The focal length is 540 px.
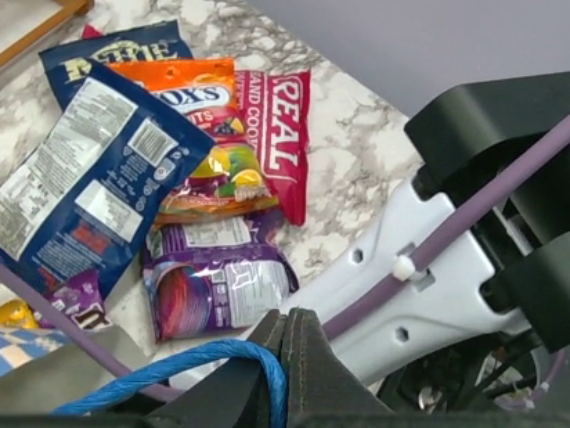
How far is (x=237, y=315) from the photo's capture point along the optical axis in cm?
47.5

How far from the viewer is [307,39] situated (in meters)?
0.792

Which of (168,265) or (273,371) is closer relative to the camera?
(273,371)

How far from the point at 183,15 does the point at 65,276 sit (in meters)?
0.398

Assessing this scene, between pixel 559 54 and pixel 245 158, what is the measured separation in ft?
1.301

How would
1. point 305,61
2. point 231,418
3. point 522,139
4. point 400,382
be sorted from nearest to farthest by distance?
point 231,418 < point 522,139 < point 400,382 < point 305,61

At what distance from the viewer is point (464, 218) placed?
173 millimetres

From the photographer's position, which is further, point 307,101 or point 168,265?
point 307,101

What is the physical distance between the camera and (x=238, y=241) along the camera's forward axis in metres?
0.505

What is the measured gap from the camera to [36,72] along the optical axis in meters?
0.590

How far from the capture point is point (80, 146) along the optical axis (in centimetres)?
45.9

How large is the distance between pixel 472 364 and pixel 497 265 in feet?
1.359

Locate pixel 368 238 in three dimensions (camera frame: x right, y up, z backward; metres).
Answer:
(0.031, -0.009, -0.201)

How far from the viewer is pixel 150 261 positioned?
1.607 ft

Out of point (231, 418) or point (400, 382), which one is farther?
point (400, 382)

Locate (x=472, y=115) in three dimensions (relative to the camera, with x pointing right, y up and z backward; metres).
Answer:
(0.061, 0.032, -0.176)

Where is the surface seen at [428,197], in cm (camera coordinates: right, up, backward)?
(5.0, 0.6, -18.6)

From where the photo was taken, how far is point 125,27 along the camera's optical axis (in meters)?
0.664

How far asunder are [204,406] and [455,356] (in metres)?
0.509

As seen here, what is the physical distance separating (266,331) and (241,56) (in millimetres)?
620

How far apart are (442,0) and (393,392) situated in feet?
1.516

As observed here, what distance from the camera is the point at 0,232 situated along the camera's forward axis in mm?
459

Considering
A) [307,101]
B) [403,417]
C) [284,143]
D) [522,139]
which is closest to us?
[403,417]
